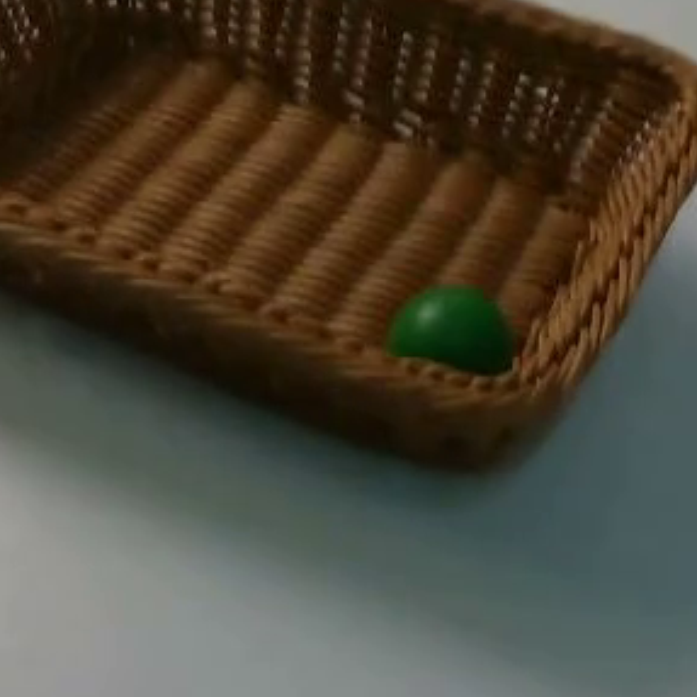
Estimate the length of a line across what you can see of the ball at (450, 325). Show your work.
Actual size ≈ 4.2 cm
Edge pixels: (396, 313), (517, 341)
Size in the image = √((517 − 396)² + (341 − 313)²) = 124 px
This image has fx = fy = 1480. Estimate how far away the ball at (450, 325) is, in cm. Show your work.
Depth = focal length × actual size / size in the image = 1480 × 4.2 / 124 = 50.1 cm
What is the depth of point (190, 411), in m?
0.512
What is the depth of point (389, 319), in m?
0.536
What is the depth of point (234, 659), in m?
0.453
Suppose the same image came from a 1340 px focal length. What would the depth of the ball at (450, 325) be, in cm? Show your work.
Depth = focal length × actual size / size in the image = 1340 × 4.2 / 124 = 45.4 cm
